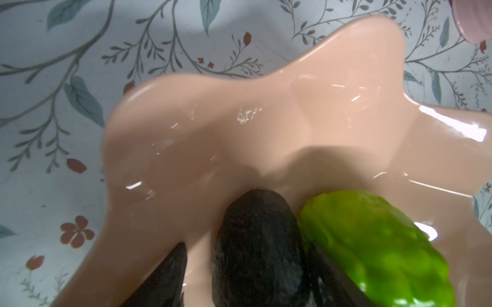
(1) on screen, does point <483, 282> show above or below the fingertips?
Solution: below
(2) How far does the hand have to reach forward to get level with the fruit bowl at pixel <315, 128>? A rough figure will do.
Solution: 3cm
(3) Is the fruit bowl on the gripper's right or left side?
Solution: right
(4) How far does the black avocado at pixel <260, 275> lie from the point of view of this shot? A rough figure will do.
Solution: 7cm
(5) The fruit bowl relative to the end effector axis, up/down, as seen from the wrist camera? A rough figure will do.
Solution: up: 5cm
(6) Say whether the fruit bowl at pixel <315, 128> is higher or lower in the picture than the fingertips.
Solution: higher
